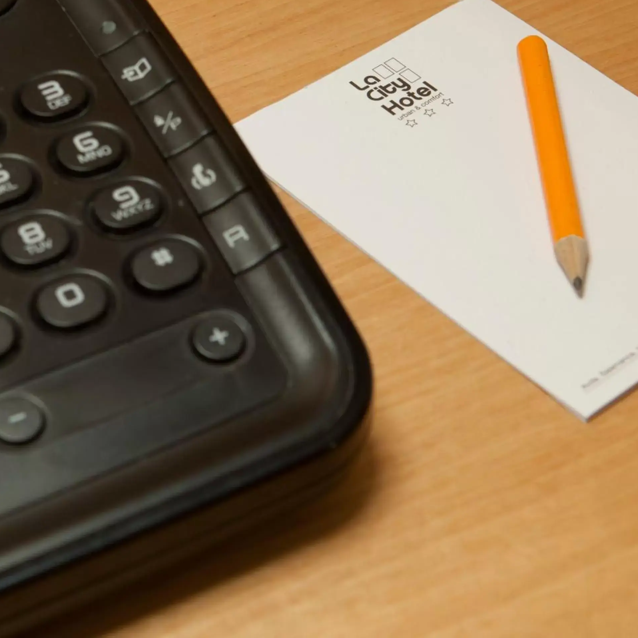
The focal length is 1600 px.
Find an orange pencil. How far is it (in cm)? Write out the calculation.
Pixel: (554, 161)
Edges: (528, 37), (580, 295)
Apparent span = sqrt((580 - 528)^2 + (295 - 37)^2) = 263 px
Physical span ≈ 7.2 cm
Depth = focal length * physical span / apparent span = 1600 * 7.2 / 263 = 43.8 cm
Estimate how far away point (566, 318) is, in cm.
40.7
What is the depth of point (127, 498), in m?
0.341
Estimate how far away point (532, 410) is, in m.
0.390
